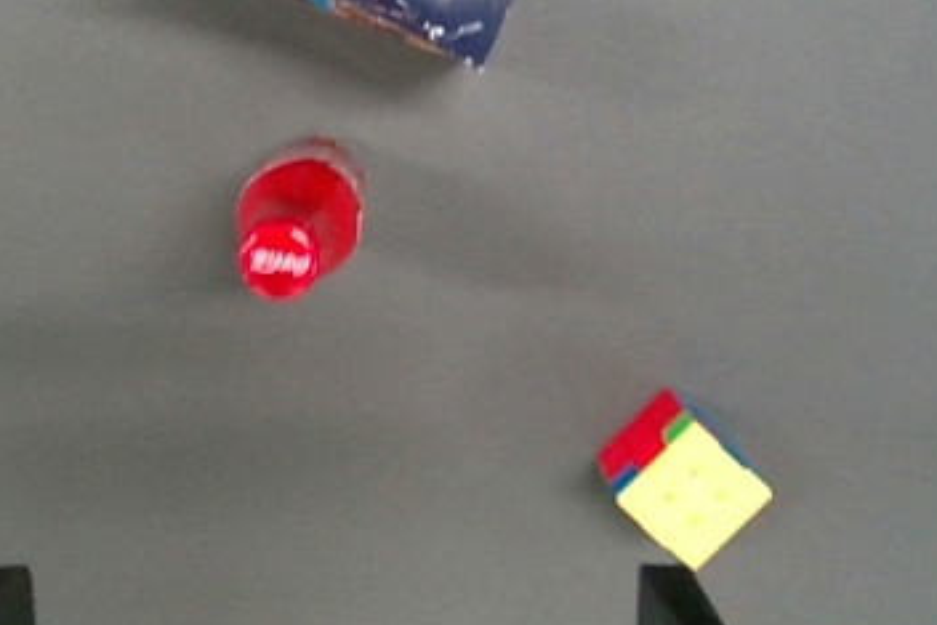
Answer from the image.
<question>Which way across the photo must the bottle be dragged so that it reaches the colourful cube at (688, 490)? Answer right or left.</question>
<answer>right</answer>
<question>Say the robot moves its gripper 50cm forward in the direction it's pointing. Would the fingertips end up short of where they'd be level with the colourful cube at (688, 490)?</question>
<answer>nope</answer>
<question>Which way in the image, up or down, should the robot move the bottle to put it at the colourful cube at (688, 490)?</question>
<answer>down</answer>
